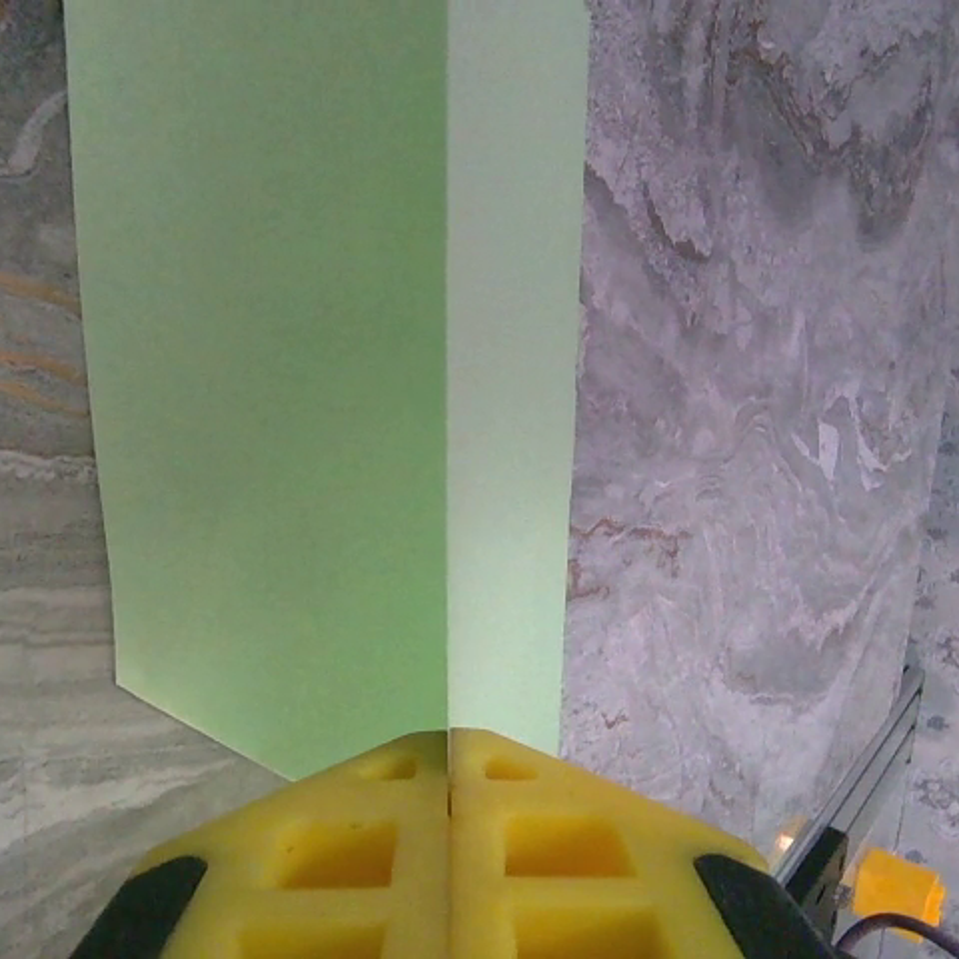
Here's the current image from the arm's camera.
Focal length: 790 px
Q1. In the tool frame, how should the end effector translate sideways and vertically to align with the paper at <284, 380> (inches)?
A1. Left: 0.7 inches; up: 1.8 inches.

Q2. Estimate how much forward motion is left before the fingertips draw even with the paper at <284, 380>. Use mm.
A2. 12 millimetres.

